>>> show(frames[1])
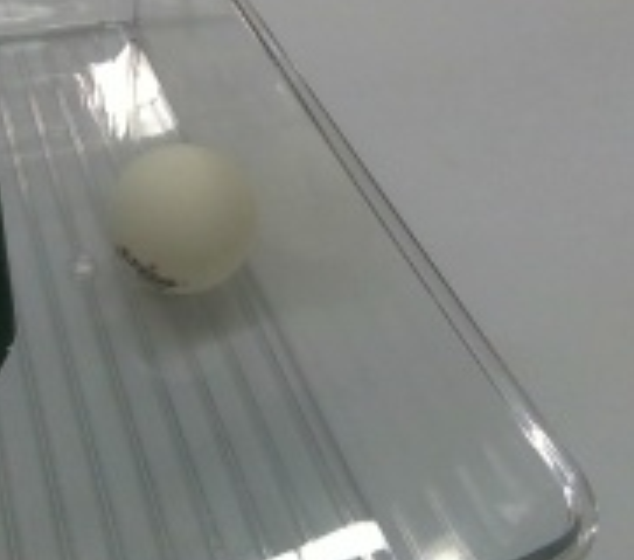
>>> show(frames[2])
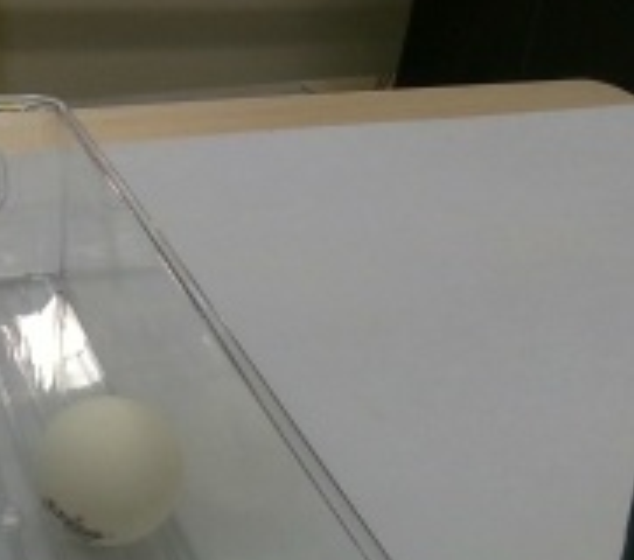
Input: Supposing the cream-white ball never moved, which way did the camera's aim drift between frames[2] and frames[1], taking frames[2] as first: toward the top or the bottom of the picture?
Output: the bottom
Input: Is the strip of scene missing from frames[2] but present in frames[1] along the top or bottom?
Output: bottom
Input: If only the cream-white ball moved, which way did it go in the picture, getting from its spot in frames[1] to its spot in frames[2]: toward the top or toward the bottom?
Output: toward the bottom
